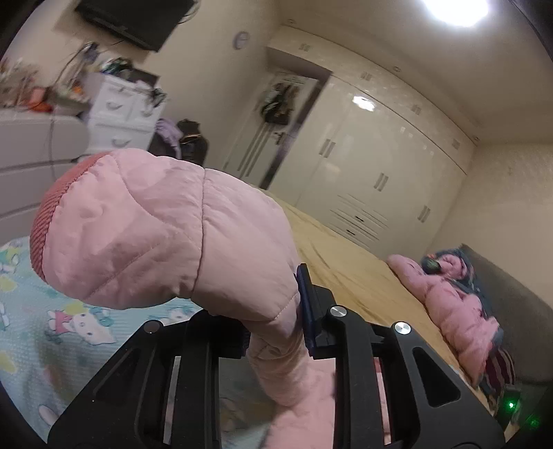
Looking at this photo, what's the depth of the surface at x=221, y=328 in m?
0.07 m from the camera.
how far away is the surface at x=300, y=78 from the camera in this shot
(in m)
Approximately 2.58 m.
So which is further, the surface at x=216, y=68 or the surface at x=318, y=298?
Farther: the surface at x=216, y=68
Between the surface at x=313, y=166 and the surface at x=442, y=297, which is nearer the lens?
Pretty sure it's the surface at x=442, y=297.
